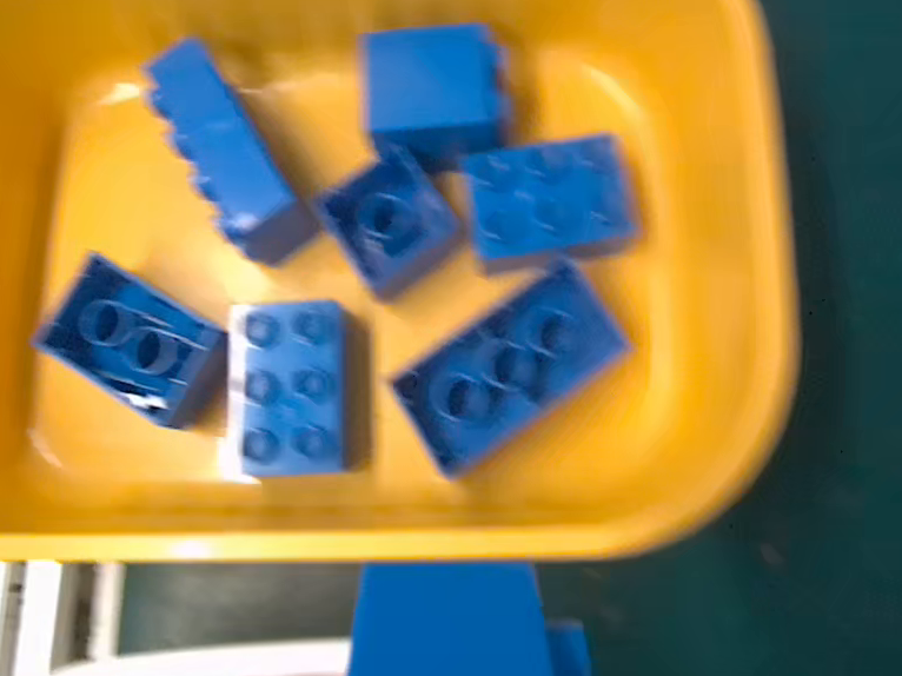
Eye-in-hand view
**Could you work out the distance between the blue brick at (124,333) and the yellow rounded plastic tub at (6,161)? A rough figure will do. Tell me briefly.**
Close to 8 cm.

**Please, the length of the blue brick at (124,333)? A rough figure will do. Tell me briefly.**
Maybe 5 cm.

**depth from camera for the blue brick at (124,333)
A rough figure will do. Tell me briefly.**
Depth: 24 cm.

